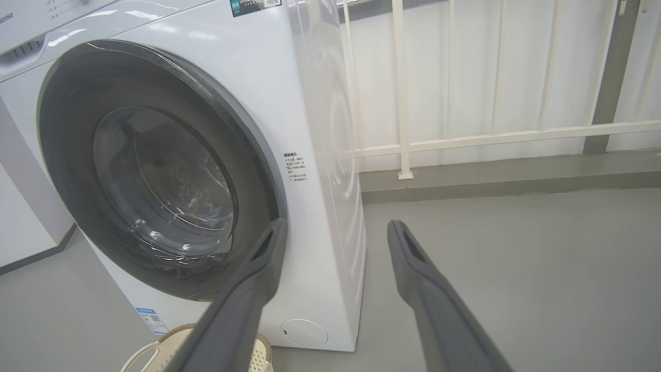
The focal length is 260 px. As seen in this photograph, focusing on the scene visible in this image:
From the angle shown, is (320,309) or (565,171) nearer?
(320,309)

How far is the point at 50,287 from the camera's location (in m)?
1.036

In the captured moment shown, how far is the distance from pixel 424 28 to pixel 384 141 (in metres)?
0.476

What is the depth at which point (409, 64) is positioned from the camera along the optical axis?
3.404ft

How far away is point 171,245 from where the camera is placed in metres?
0.525

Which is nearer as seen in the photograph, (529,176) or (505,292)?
(505,292)

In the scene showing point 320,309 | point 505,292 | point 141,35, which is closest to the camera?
point 141,35

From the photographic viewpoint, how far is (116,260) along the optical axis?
0.522 meters

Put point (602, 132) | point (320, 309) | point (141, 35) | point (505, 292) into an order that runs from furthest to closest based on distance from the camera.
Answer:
1. point (602, 132)
2. point (505, 292)
3. point (320, 309)
4. point (141, 35)

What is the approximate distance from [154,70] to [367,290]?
0.709 m

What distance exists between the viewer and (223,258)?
46.9 cm

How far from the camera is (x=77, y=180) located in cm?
47.1

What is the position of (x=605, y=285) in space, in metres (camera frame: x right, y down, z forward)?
(0.717, 0.257, 0.604)

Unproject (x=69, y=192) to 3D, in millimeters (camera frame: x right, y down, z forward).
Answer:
(-501, 12, 469)

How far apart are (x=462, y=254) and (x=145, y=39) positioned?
955mm

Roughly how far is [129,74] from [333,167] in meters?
0.339

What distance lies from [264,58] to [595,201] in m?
1.317

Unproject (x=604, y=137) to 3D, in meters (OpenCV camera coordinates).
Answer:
(1.247, -0.220, 1.063)

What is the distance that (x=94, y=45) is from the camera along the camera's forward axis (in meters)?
0.330

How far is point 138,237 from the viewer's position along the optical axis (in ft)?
1.690

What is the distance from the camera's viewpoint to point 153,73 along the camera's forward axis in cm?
33.0

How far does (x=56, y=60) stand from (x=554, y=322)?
109.3 centimetres
